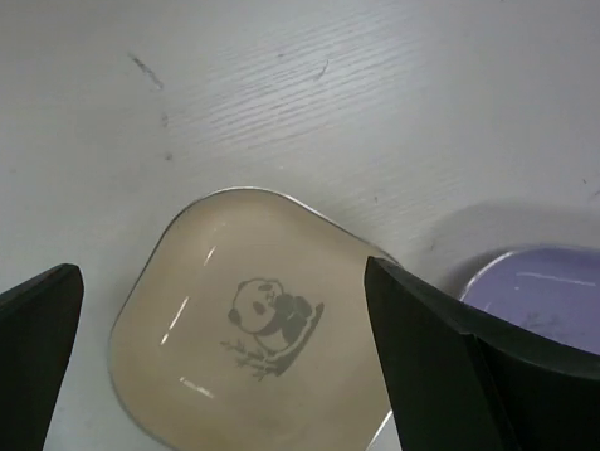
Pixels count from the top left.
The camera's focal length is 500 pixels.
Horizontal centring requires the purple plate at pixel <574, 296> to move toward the left.
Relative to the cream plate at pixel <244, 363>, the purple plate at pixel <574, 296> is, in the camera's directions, 0.18 m to the right, 0.04 m up and 0.02 m back.
